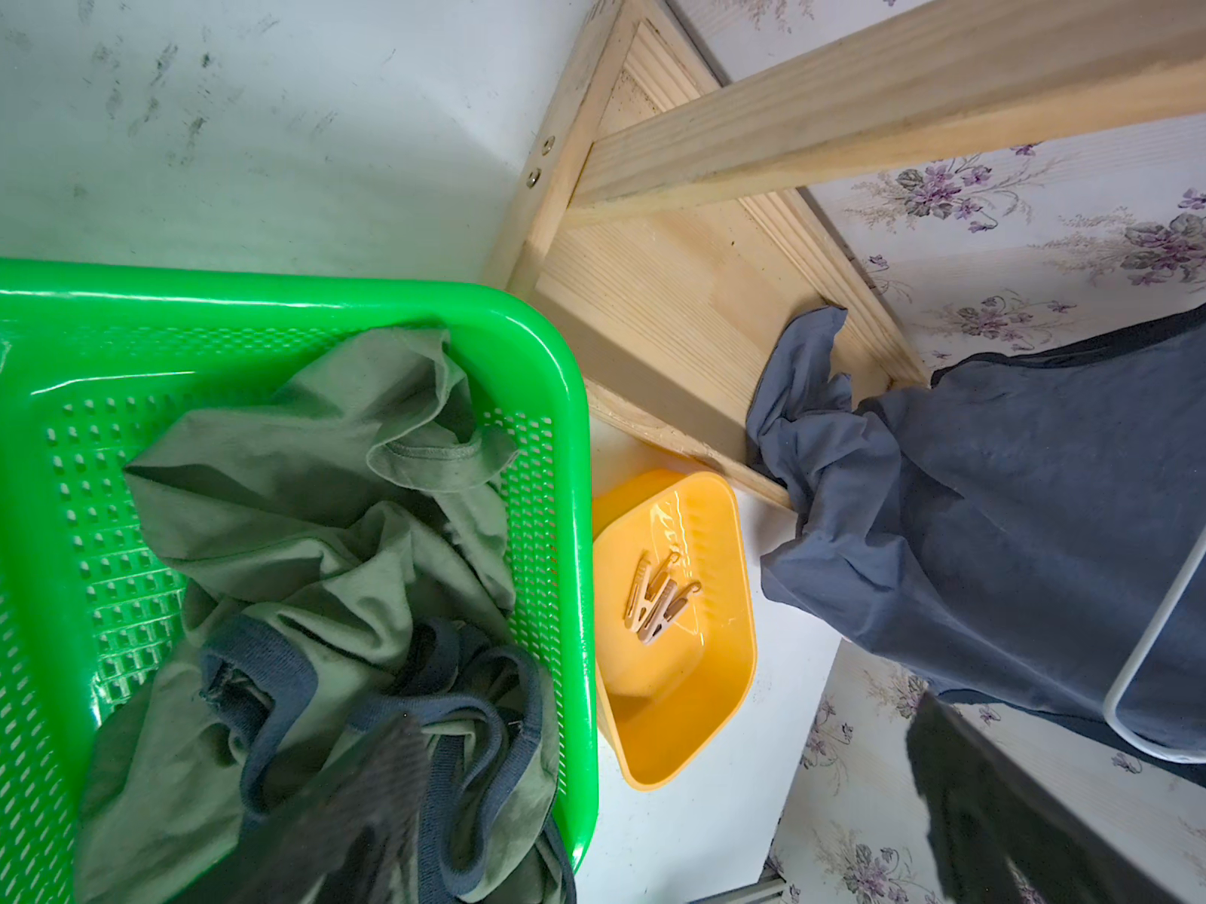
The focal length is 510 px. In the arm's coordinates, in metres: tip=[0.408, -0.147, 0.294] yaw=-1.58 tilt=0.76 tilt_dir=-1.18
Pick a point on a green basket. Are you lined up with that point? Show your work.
Green basket: at (80, 642)
Going straight down, the gripper lands at: (384, 481)
Gap right in the image ~ -0.121 m
Gap up in the image ~ -0.061 m
Image right, in the arm's axes = (cos(yaw), sin(yaw)) = (cos(-1.58), sin(-1.58)) = (-0.009, -1.000)
Image up, in the arm's axes = (-sin(yaw), cos(yaw)) = (1.000, -0.009)
Move = gap right * image right + gap up * image up = -0.121 * (-0.009, -1.000) + (-0.061) * (1.000, -0.009) = (-0.060, 0.122) m
New position = tip + move = (0.408, -0.147) + (-0.060, 0.122) = (0.348, -0.025) m
Length of the move = sqrt((-0.060)**2 + 0.122**2) = 0.136 m
Lined up (within 0.02 m)? 0.136 >= 0.02, so no
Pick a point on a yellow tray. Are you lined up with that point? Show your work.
Yellow tray: at (673, 685)
Going straight down, the gripper lands at: (384, 481)
Gap right in the image ~ 0.244 m
Gap up in the image ~ -0.253 m
Image right, in the arm's axes = (cos(yaw), sin(yaw)) = (cos(-1.58), sin(-1.58)) = (-0.009, -1.000)
Image up, in the arm's axes = (-sin(yaw), cos(yaw)) = (1.000, -0.009)
Move = gap right * image right + gap up * image up = 0.244 * (-0.009, -1.000) + (-0.253) * (1.000, -0.009) = (-0.255, -0.242) m
New position = tip + move = (0.408, -0.147) + (-0.255, -0.242) = (0.153, -0.389) m
Length of the move = sqrt((-0.255)**2 + (-0.242)**2) = 0.352 m
Lined up (within 0.02 m)? 0.352 >= 0.02, so no
